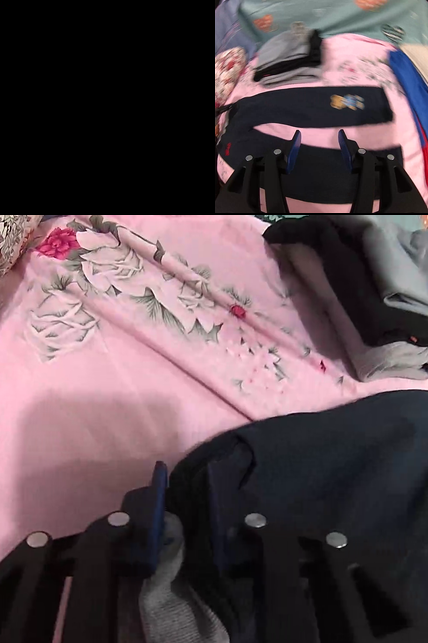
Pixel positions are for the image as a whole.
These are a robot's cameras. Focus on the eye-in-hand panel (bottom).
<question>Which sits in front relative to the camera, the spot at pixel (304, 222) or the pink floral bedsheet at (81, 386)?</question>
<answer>the pink floral bedsheet at (81, 386)</answer>
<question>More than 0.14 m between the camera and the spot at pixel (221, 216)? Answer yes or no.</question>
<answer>yes</answer>
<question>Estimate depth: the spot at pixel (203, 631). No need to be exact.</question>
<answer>about 0.09 m</answer>
